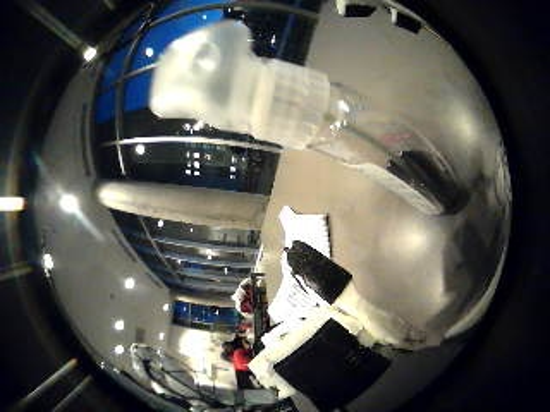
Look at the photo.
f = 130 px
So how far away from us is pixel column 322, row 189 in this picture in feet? 1.1
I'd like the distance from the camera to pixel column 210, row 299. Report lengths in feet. 15.1
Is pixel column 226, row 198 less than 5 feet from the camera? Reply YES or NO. NO
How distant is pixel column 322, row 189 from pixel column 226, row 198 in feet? 5.6
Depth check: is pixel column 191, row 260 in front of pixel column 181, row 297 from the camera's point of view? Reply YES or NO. YES
